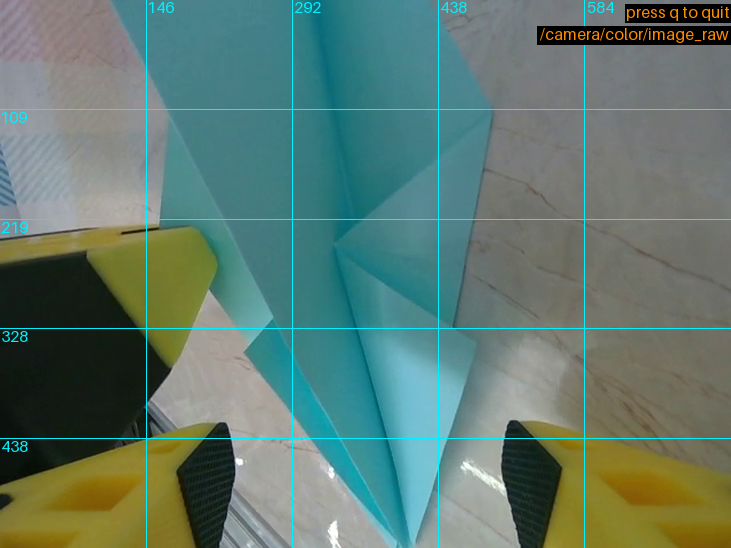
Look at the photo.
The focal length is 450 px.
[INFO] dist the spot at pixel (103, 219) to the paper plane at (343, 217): 24.6 centimeters.
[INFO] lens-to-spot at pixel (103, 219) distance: 30.2 centimeters.
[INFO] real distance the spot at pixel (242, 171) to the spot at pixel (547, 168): 6.9 centimeters.
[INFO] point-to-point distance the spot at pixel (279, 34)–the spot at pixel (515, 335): 9.2 centimeters.
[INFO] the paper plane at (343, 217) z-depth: 12.4 centimeters.
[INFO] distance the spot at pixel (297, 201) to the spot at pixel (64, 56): 26.0 centimeters.
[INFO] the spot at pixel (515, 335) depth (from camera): 10.1 centimeters.
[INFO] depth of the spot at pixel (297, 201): 11.6 centimeters.
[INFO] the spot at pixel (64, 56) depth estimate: 27.6 centimeters.
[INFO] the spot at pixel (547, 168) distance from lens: 8.7 centimeters.
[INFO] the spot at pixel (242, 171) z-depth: 10.9 centimeters.
